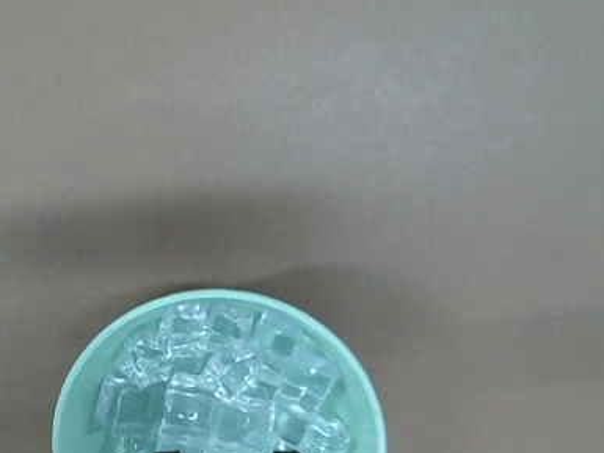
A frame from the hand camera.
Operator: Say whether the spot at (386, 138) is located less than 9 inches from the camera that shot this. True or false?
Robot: False.
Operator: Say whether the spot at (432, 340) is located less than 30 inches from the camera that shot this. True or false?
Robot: True.
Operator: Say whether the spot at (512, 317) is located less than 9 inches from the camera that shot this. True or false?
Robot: False.
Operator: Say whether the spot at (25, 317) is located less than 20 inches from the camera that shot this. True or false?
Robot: True.
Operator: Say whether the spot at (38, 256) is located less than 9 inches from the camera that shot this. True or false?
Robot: False.
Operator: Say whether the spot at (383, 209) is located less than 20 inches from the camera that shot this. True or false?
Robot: True.
